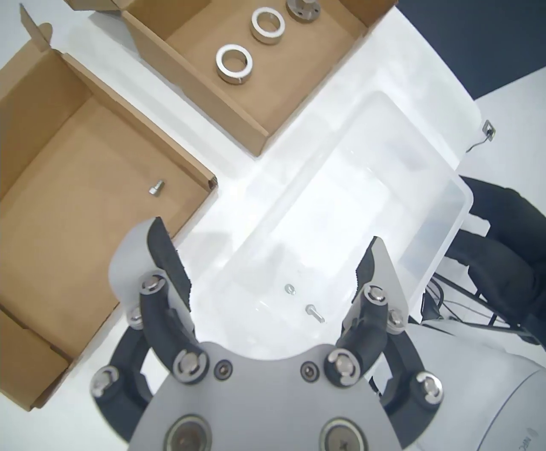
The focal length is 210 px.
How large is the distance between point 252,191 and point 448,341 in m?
0.401

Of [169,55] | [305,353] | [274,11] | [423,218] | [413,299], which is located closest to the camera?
[305,353]

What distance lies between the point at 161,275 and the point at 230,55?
32.8cm

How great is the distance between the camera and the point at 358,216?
1.061 ft

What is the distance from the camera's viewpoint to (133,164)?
0.849 ft

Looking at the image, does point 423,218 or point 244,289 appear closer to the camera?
point 244,289

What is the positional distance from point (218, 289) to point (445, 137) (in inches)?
19.02

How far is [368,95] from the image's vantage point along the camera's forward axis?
0.743 feet

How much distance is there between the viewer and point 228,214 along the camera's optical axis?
0.284 meters

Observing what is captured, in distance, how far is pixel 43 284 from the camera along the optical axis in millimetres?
237

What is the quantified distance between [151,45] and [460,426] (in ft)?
1.977

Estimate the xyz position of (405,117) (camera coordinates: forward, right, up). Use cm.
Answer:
(22.7, 16.2, 12.8)

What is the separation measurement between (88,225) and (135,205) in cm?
6.3

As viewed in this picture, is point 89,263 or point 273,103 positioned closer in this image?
point 89,263

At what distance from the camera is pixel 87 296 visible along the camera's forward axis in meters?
0.247

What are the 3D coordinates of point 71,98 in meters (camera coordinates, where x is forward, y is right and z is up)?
(0.232, -0.242, 0.161)

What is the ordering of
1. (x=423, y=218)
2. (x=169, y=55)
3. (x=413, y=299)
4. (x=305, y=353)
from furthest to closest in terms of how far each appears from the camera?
(x=423, y=218) → (x=413, y=299) → (x=169, y=55) → (x=305, y=353)

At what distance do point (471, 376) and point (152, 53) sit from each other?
1.956 ft

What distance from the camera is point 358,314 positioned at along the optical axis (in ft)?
0.264

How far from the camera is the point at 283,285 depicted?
0.981 feet

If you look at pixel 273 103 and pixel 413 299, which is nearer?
pixel 413 299

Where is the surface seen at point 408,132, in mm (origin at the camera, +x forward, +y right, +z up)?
(241, 174, 118)

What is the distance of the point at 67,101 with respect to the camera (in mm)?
231
